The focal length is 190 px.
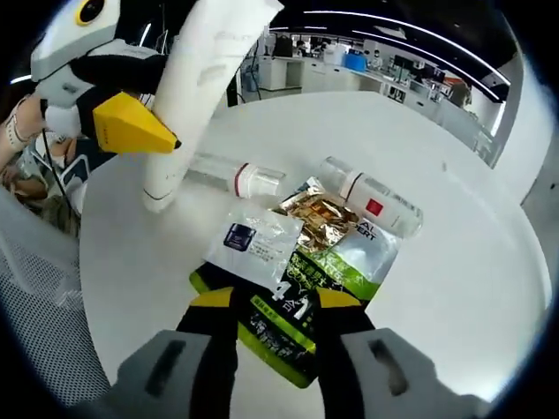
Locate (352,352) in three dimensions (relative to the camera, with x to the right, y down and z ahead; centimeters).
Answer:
(2.6, 5.1, 4.8)

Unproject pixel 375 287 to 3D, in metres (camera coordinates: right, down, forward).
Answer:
(0.071, 0.057, 0.116)

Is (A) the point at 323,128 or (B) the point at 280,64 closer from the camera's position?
(A) the point at 323,128

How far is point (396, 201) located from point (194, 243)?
0.598 ft

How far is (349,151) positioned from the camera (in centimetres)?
25.9

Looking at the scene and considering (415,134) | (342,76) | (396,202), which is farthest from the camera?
(342,76)

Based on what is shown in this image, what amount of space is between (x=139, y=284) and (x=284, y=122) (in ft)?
1.06

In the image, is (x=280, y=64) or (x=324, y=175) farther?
(x=280, y=64)

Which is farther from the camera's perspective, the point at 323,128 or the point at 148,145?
the point at 323,128

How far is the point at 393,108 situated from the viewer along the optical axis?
536 mm

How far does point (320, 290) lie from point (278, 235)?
0.05m

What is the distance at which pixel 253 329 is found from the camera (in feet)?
0.32

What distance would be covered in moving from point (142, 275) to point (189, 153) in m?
0.11

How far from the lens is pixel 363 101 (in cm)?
51.4

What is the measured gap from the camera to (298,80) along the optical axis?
3091 mm

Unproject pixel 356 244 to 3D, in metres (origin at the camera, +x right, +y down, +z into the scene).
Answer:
(0.060, 0.028, 0.135)

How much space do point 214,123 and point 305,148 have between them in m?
0.18

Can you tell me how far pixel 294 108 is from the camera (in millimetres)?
374

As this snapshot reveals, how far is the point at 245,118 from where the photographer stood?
0.32 metres

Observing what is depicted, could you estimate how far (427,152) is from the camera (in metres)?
0.31

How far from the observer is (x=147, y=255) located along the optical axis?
132 mm

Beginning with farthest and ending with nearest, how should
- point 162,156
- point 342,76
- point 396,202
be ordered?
1. point 342,76
2. point 396,202
3. point 162,156

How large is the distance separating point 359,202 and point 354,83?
2.66m
